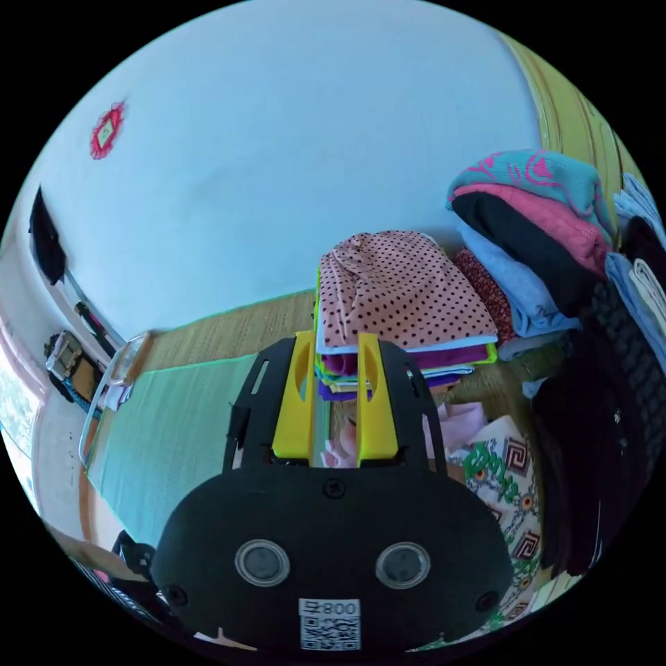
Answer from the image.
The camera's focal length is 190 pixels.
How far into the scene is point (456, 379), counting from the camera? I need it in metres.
around 0.508 m
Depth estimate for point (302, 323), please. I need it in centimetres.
around 75.0 cm
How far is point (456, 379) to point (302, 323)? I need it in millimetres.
around 575 mm
